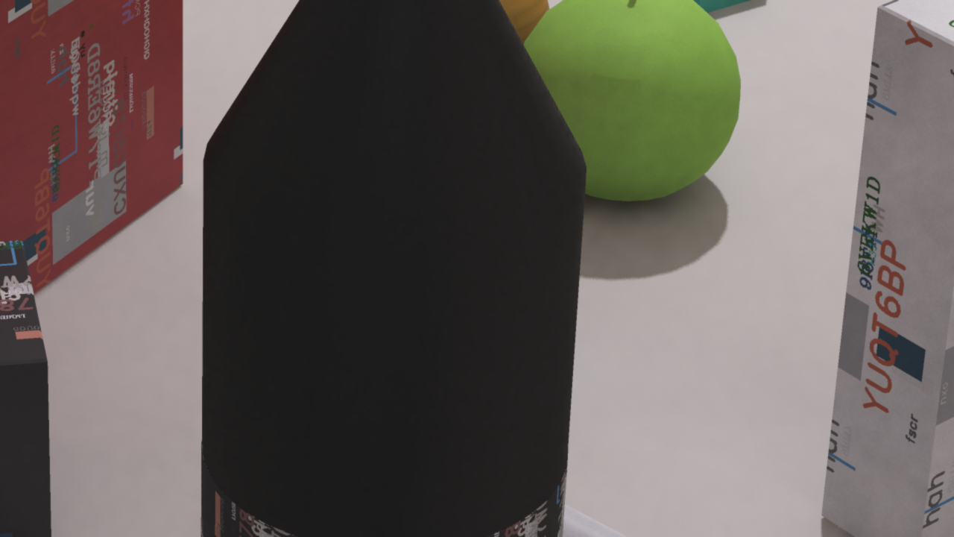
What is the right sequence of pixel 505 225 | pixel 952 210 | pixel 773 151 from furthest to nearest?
pixel 773 151 > pixel 952 210 > pixel 505 225

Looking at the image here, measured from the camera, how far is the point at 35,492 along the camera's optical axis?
1.09 meters

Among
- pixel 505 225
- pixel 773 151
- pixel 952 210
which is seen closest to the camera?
pixel 505 225

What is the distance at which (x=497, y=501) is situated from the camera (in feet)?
2.81

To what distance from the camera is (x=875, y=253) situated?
108.6 centimetres

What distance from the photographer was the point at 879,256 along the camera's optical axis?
1085 millimetres

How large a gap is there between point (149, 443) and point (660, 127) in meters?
0.22

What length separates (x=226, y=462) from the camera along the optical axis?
0.86 metres

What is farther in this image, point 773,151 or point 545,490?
point 773,151

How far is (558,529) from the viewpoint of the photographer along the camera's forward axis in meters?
0.89

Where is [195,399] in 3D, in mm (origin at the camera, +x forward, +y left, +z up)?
(1185, 90, -42)

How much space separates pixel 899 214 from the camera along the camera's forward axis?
1072 millimetres

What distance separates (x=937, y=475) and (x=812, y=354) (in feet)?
0.42

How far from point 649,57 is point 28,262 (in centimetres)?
22.1

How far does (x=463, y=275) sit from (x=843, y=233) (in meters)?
0.49

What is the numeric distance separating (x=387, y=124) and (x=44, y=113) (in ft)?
1.36

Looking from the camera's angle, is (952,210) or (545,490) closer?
(545,490)

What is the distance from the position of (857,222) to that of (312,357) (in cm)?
30.0

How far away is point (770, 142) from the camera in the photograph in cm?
134.6

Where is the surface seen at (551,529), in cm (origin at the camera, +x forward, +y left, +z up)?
(88.1, -1.8, -6.2)

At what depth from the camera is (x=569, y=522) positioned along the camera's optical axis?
3.579 feet

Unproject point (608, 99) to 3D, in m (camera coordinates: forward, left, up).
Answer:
(1.259, -0.045, 0.057)

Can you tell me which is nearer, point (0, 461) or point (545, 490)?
point (545, 490)
